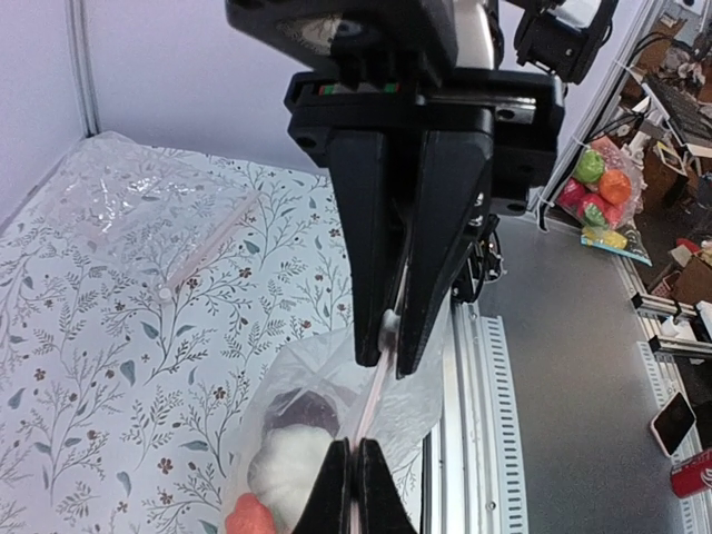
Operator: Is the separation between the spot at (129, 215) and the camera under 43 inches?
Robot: yes
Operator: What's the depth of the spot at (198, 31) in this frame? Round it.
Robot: roughly 22 inches
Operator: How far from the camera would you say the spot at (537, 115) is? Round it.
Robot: roughly 4 inches
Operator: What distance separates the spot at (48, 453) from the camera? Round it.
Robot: roughly 11 inches
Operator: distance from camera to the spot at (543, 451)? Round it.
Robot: roughly 16 inches
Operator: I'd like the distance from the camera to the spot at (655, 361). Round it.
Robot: roughly 22 inches
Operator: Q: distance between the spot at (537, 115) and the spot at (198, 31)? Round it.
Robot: roughly 26 inches
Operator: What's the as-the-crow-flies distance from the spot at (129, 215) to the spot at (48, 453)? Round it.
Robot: roughly 15 inches
